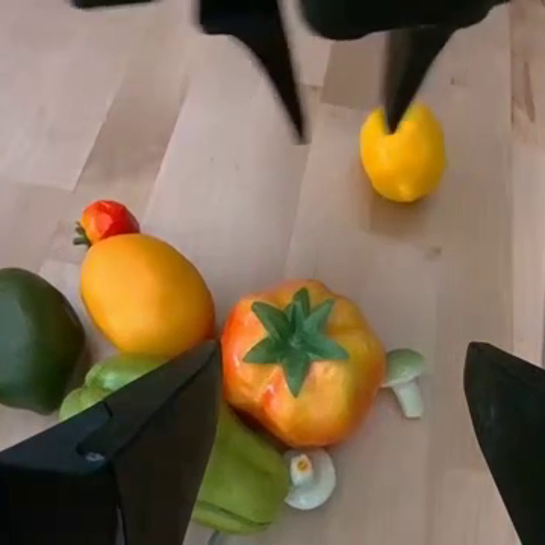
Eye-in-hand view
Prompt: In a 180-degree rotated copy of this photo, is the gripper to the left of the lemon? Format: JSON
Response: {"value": "no"}

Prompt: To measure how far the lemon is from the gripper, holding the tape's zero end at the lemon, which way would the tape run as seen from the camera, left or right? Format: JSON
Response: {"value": "left"}

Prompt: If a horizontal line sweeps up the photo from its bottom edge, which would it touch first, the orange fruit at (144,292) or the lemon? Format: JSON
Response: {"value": "the orange fruit"}

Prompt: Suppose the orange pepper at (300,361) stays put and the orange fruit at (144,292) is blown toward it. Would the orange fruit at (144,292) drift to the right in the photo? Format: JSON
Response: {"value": "yes"}

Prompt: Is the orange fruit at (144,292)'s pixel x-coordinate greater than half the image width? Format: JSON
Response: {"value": "no"}

